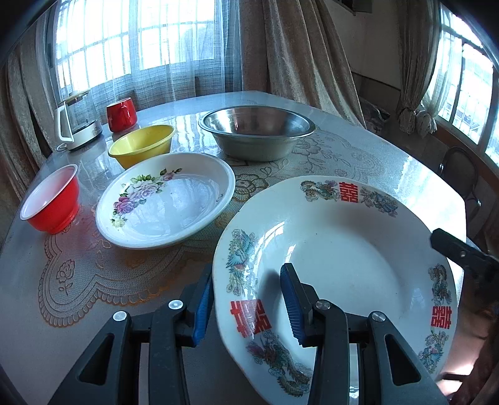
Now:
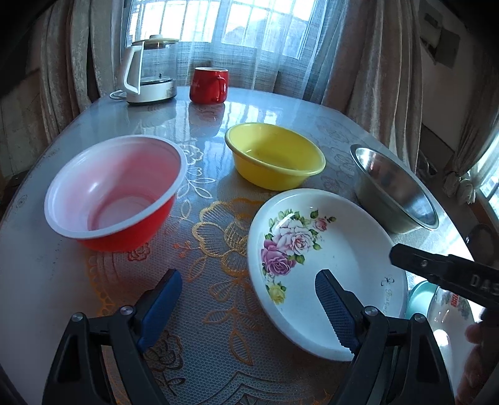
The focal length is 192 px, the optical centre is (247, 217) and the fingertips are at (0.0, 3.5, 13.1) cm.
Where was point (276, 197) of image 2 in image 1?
[128, 170]
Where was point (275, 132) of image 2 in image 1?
[149, 131]
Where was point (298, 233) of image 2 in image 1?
[147, 187]
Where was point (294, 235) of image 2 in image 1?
[144, 189]
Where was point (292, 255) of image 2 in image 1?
[138, 201]
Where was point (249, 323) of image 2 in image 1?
[107, 244]
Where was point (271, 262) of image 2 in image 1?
[122, 207]
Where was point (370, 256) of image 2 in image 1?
[208, 182]
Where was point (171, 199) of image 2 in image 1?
[69, 190]
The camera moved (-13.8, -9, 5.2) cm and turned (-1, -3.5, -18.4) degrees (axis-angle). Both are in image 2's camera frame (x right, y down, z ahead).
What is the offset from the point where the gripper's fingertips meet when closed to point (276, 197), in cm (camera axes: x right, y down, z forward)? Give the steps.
Same point in image 1: (128, 170)
Lens distortion: too large to triangulate
Depth by eye ≈ 15.8 cm
Right of the camera = (x − centre x) × depth / focal length = (276 − 247) × 15.8 / 192 = 2.4 cm
Down from the camera = (y − centre y) × depth / focal length = (197 − 217) × 15.8 / 192 = -1.6 cm
Offset = (right, down, depth) − fingertips = (2.4, -1.6, 15.8) − (0.0, 3.5, 13.1) = (2.4, -5.1, 2.7) cm
Between the fingers? no
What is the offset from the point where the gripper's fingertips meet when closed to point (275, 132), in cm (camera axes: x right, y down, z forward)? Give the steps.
Same point in image 1: (149, 131)
Lens distortion: too large to triangulate
Depth by eye ≈ 24.0 cm
Right of the camera ≈ 3.7 cm
Down from the camera ≈ -11.5 cm
Offset = (right, down, depth) − fingertips = (3.7, -11.5, 24.0) − (0.0, 3.5, 13.1) = (3.7, -15.0, 10.9) cm
Between the fingers? no
